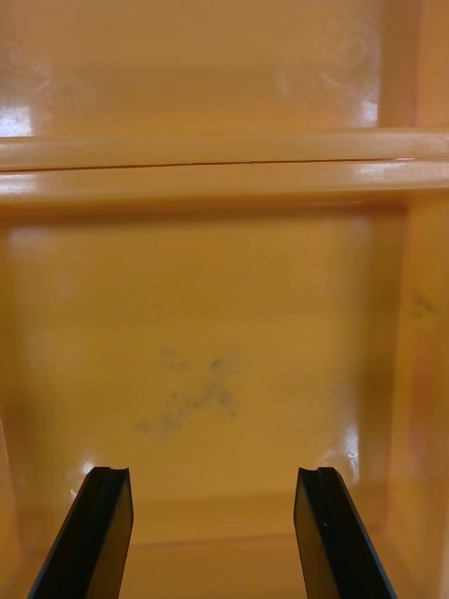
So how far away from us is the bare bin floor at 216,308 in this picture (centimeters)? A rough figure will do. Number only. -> 26
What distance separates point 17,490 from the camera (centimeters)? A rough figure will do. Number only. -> 28
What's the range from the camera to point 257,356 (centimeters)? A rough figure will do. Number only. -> 27
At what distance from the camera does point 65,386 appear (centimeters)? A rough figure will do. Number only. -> 27
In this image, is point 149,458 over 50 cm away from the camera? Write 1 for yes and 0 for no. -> 0
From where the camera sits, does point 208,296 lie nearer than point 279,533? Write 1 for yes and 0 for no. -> 1
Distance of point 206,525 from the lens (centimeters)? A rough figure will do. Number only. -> 30
